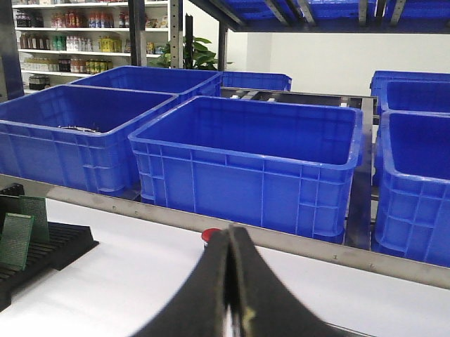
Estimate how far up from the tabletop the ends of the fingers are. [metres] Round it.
I'd estimate 0.29 m.

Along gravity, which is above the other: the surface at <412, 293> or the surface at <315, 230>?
The surface at <315, 230> is higher.

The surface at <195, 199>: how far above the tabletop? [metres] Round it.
It's 0.07 m up.

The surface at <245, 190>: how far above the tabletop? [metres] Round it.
It's 0.10 m up.

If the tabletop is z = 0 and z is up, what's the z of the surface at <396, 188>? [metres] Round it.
Its height is 0.15 m.

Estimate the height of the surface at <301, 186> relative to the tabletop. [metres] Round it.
Its height is 0.13 m.

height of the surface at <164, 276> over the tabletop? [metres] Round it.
Its height is 0.00 m.

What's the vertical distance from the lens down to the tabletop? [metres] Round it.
The camera is at 0.35 m.

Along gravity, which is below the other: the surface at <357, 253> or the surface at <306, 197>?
It's the surface at <357, 253>.

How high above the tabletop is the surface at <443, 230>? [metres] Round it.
It's 0.09 m up.

